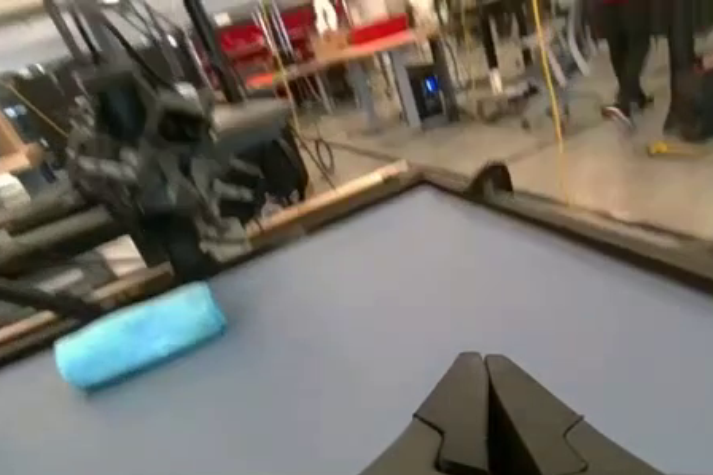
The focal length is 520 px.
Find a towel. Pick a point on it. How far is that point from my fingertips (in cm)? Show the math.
Where the fingertips would meet: pixel (477, 378), depth ≈ 10.9 cm
Towel: pixel (140, 337), depth ≈ 51.0 cm
Ahead = object depth - fingertip depth = 51.0 - 10.9 = 40.1 cm
Right of the fingertips ≈ -29.5 cm
Down from the fingertips ≈ 2.8 cm
Straight-line distance = sqrt(ahead^2 + right^2 + down^2) = sqrt(40.1^2 + (-29.5)^2 + 2.8^2) = 49.9 cm
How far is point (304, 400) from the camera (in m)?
0.42
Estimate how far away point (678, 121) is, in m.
2.78
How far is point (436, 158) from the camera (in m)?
3.31
